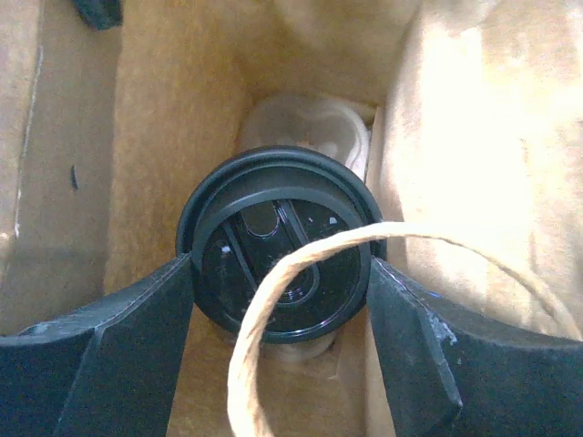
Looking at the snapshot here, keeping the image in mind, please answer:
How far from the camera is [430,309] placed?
0.289 ft

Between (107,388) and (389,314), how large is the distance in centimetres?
7.8

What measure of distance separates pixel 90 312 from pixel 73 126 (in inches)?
2.17

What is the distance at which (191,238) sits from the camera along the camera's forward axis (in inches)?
5.53

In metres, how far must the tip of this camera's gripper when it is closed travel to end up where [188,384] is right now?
0.110

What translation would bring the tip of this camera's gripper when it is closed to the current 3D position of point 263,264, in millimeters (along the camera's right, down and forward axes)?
(-7, -1, -11)

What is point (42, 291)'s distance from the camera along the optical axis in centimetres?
9.8

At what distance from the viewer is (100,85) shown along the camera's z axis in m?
0.114

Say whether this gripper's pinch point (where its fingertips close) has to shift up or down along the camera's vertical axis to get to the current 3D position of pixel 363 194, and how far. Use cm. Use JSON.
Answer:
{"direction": "up", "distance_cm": 2.8}

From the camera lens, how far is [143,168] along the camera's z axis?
0.484 feet

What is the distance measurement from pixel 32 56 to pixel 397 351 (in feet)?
0.404

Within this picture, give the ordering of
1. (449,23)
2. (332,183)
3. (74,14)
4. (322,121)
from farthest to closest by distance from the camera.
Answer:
(322,121), (449,23), (332,183), (74,14)

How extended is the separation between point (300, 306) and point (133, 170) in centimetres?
8.5

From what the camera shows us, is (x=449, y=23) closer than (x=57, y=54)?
No

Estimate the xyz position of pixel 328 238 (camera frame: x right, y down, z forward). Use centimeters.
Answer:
(1.6, 0.6, 13.1)

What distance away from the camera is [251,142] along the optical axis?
28.5cm

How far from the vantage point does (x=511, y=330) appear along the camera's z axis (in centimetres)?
7.5

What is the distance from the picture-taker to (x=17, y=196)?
0.087 meters

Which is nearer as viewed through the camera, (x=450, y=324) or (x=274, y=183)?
(x=450, y=324)

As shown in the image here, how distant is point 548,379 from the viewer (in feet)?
0.157

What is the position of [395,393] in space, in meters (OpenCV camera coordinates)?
(0.032, 0.050, 0.103)

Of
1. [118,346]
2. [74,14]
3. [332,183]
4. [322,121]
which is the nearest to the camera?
[118,346]

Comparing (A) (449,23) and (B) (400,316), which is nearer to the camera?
(B) (400,316)

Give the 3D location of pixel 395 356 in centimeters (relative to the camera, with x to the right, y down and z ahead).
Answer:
(3.3, 3.9, 10.4)

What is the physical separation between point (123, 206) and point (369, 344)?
0.136 m

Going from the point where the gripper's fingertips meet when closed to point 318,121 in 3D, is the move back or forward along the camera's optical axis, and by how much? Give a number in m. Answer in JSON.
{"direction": "forward", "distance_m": 0.123}

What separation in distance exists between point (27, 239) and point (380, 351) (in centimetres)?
10.9
